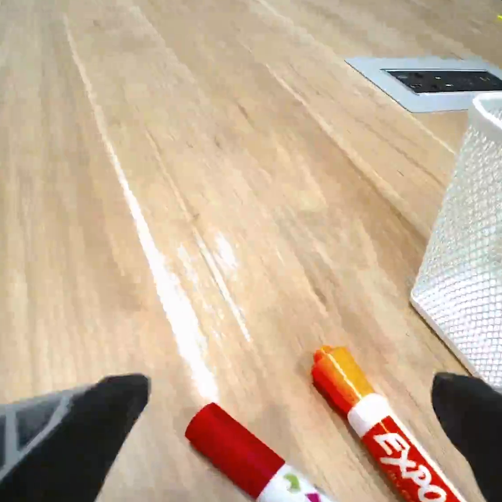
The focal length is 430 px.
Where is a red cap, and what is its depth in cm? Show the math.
Location: (216, 432)
Edge pixels: (194, 416), (269, 480)
Apparent span = sqrt((269 - 194)^2 + (480 - 416)^2) = 99 px
True span ≈ 3.5 cm
Distance = focal length * true span / apparent span = 430 * 3.5 / 99 = 15.2 cm
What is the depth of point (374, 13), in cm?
64.0
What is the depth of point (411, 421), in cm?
18.4
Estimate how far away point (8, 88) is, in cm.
31.1
